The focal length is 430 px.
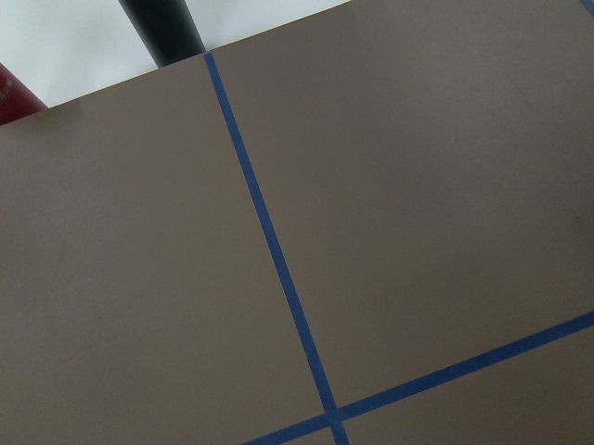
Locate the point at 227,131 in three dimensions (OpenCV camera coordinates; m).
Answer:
(-0.071, -0.096, 0.440)

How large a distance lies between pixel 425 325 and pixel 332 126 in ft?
0.68

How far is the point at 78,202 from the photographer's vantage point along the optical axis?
42.7 centimetres

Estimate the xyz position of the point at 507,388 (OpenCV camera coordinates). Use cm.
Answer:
(16.3, 12.7, 33.4)

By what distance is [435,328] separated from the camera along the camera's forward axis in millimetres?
354

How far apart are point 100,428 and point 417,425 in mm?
254

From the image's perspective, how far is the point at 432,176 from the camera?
40.1cm

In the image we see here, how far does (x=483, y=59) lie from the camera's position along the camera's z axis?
0.44 metres

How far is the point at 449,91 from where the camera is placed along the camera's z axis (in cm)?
43.2

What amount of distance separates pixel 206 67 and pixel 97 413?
1.164ft

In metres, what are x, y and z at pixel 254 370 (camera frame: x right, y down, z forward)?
(-0.035, 0.120, 0.357)

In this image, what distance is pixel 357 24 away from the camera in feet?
1.55

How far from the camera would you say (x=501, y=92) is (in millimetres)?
426

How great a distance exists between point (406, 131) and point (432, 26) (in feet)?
0.44

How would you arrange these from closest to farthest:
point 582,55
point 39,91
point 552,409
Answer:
point 552,409 < point 582,55 < point 39,91

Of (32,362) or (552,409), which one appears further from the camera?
(32,362)

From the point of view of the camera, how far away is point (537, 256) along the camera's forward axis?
367mm

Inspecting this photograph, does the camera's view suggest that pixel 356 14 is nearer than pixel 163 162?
No

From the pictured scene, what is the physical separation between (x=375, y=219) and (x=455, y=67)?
0.19 meters

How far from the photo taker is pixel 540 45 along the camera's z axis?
0.44 meters

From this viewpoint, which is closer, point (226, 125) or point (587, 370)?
point (587, 370)

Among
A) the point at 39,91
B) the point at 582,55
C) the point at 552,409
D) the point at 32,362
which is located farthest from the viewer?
the point at 39,91

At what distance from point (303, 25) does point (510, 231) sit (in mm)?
307
